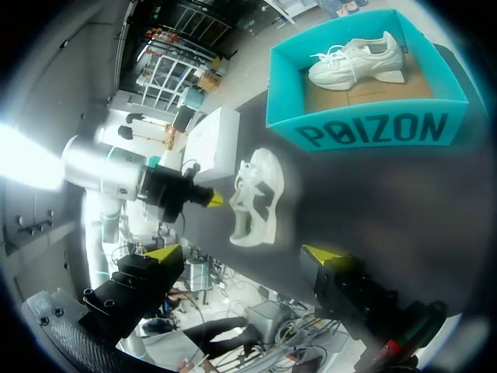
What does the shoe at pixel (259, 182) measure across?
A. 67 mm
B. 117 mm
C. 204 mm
B
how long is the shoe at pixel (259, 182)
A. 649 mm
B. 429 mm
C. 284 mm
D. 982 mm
C
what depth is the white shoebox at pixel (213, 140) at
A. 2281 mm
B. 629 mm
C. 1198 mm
B
